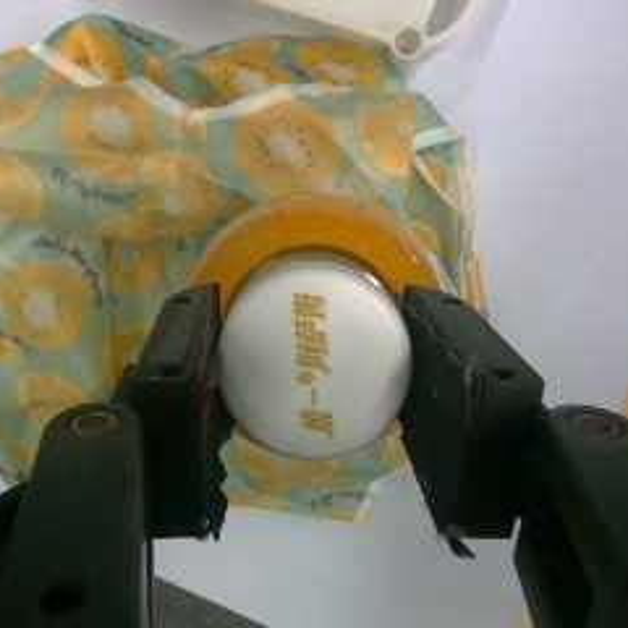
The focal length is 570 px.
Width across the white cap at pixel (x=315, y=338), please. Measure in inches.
1.2 inches.
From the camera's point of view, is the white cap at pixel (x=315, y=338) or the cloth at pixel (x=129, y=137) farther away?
The cloth.
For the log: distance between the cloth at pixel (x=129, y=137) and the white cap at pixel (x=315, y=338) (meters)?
0.190 meters.
